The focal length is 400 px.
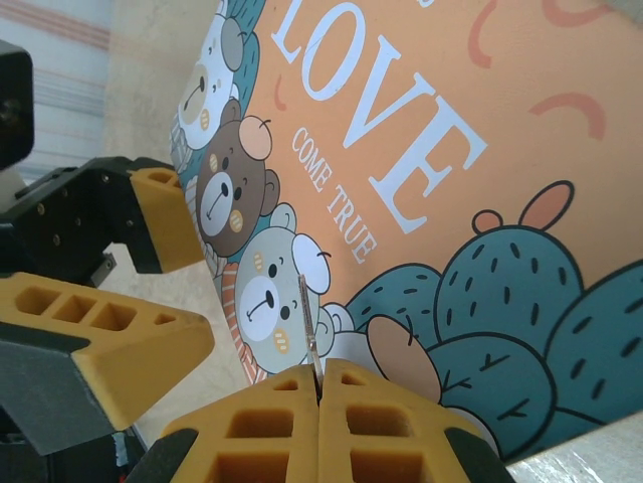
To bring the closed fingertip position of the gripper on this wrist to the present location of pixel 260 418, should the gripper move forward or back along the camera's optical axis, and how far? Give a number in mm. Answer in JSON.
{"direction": "back", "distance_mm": 21}

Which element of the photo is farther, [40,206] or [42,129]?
[42,129]

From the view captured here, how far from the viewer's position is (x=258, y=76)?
131 millimetres

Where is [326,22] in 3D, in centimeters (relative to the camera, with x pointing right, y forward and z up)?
(0.2, 10.6, 5.8)

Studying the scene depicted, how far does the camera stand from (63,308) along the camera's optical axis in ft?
0.388

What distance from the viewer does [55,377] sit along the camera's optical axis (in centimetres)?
10.9

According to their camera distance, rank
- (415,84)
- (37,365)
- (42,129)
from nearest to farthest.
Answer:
(415,84), (37,365), (42,129)

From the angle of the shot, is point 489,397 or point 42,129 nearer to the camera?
point 489,397

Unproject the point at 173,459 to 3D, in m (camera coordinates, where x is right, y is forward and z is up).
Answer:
(-0.021, 0.056, -0.032)

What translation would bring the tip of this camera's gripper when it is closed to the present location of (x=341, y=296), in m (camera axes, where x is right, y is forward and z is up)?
(0.005, 0.004, 0.020)

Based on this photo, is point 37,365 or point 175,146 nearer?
point 37,365

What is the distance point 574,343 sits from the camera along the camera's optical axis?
60 mm

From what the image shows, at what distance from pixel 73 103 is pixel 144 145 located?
29.0 cm

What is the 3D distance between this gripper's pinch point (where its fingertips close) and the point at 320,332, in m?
0.014

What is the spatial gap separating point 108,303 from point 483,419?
0.360 feet

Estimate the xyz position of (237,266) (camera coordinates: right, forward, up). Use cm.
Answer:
(-2.8, 13.7, -0.9)

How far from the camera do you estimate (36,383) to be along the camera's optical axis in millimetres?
111

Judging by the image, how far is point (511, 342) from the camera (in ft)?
0.219

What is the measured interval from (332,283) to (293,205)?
2.7cm

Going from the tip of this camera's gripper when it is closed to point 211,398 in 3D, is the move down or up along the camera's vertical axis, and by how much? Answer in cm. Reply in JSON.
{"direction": "down", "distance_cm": 9.0}

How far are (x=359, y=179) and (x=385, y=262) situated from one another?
0.068 feet

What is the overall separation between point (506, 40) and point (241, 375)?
10.10 inches

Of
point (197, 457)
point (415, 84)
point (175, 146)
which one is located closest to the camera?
point (197, 457)

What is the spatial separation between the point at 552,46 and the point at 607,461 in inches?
4.72

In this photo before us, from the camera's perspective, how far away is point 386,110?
0.291 ft

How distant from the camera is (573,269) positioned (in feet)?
0.198

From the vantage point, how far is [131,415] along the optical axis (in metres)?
0.120
